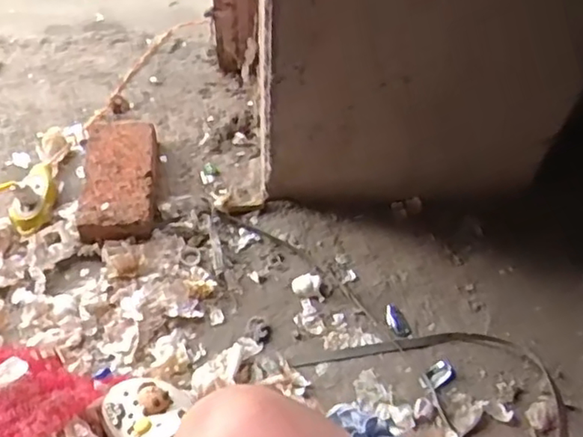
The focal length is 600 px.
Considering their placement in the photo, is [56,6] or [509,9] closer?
[509,9]

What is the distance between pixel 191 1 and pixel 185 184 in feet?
1.968

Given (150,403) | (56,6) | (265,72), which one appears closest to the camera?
(150,403)

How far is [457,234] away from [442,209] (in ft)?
0.166

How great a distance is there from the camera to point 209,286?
920 millimetres

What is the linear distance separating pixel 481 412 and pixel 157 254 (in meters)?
0.530

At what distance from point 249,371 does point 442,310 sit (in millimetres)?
315

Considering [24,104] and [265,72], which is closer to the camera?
[265,72]

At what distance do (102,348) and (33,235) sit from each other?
23.2 cm

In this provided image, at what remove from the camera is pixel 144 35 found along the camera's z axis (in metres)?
1.256

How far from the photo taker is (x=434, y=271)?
3.178ft

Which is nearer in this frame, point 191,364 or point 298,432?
point 298,432

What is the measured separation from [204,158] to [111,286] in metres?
0.300

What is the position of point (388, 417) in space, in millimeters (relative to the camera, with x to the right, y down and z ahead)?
(134, 274, 829)

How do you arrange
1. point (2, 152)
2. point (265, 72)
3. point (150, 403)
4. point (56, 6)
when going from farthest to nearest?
point (56, 6) > point (2, 152) > point (265, 72) > point (150, 403)

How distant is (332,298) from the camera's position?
3.049ft

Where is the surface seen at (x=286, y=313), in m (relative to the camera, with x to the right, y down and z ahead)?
(-0.008, 0.144, 0.911)

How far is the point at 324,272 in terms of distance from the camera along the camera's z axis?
95.0 cm

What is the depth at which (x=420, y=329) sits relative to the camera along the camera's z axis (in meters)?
0.907

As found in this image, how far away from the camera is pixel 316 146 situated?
2.995 feet

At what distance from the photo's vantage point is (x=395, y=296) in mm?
942

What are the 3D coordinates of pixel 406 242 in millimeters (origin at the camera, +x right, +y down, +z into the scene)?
(190, 40, 989)

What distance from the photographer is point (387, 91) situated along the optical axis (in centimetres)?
84.4
